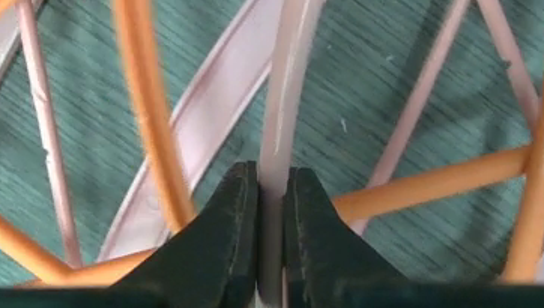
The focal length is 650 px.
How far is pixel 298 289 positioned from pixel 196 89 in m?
0.103

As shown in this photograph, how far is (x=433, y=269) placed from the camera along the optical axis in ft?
0.594

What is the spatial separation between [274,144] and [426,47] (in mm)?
59

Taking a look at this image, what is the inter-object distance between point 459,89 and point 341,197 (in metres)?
0.040

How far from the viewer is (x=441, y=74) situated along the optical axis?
0.535 feet

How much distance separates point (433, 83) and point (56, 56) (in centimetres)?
10.4

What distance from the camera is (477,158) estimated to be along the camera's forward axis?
157 mm

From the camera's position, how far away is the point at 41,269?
19.1 cm

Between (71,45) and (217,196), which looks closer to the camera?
(217,196)

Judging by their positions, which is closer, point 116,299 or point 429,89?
point 116,299

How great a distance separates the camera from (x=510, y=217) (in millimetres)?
173

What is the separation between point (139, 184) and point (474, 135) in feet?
0.305

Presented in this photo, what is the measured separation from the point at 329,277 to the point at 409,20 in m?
0.094

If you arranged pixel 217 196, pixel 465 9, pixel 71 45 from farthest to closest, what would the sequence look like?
pixel 71 45 → pixel 465 9 → pixel 217 196

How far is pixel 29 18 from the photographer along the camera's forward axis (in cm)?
17.5

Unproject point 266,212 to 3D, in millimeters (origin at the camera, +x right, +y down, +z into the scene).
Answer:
(-1, 11, 125)

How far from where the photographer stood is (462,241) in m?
0.177

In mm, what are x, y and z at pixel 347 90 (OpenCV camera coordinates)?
(20, -17, 169)

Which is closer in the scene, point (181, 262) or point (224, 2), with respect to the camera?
point (181, 262)

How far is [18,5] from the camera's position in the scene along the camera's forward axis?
0.173 m

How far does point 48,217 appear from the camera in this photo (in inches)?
7.95

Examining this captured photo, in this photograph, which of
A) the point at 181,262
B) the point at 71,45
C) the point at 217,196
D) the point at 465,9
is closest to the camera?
the point at 181,262

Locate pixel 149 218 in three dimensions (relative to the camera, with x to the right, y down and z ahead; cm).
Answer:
(-3.5, 1.8, 19.1)
